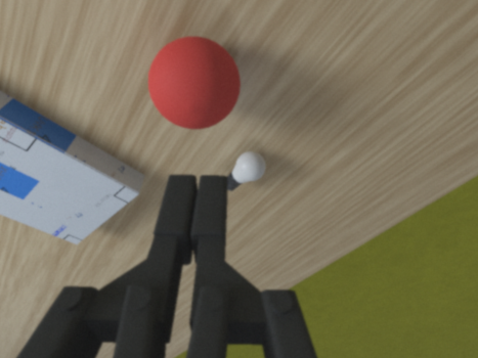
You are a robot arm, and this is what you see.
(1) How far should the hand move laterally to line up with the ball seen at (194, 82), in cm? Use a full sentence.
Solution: The side offset from the fingertips to the ball seen at (194, 82) works out to 1.4 cm left.
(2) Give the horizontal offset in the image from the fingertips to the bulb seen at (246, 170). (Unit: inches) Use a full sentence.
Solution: With respect to the gripper tips, the lateral displacement of the bulb seen at (246, 170) is 0.9 in right.
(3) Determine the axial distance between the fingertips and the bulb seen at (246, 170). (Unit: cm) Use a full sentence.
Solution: The along-axis distance from the fingertips to the bulb seen at (246, 170) works out to 12.9 cm.
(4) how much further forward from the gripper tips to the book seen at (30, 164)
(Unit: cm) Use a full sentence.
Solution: Along the gripper's pointing direction, the book seen at (30, 164) lies ahead of the fingertips by 12.2 cm.
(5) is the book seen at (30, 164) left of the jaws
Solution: Yes
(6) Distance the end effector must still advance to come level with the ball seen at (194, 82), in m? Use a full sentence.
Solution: The forward distance from the fingertips along the gripper's pointing direction to the ball seen at (194, 82) is 0.091 m.
